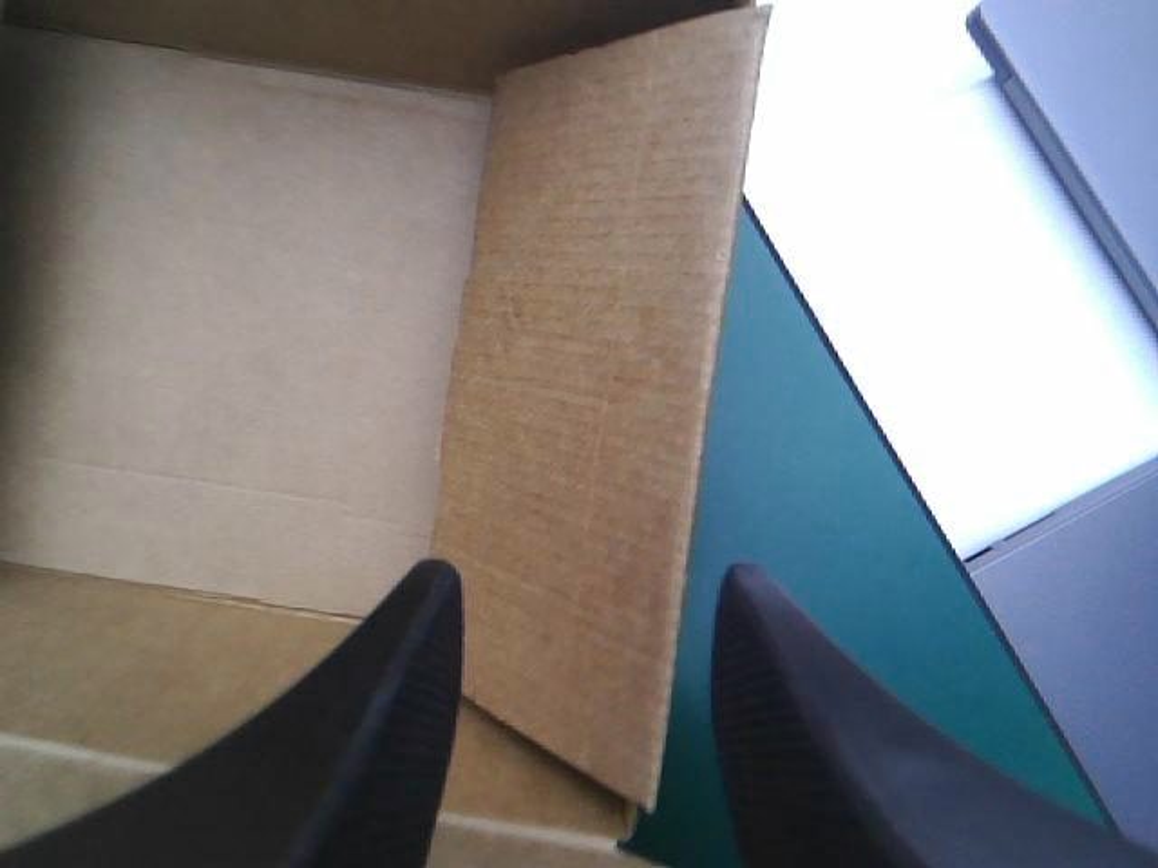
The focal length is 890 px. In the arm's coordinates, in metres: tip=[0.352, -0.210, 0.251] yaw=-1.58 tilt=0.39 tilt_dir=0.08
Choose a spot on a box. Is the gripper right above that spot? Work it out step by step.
Box: pixel (263, 398)
Where the gripper would land: (596, 501)
Gap right in the image ≈ -0.114 m
Gap up in the image ≈ 0.032 m
Image right, in the arm's axes = (cos(yaw), sin(yaw)) = (cos(-1.58), sin(-1.58)) = (-0.009, -1.000)
Image up, in the arm's axes = (-sin(yaw), cos(yaw)) = (1.000, -0.009)
Move = gap right × image right + gap up × image up = -0.114 × (-0.009, -1.000) + 0.032 × (1.000, -0.009) = (0.033, 0.114) m
Goal = tip + move = (0.352, -0.210) + (0.033, 0.114) = (0.385, -0.096) m
Distance to move = √(0.033² + 0.114²) = 0.119 m
Lined up (within 0.02 m)? 0.119 ≥ 0.02, so no
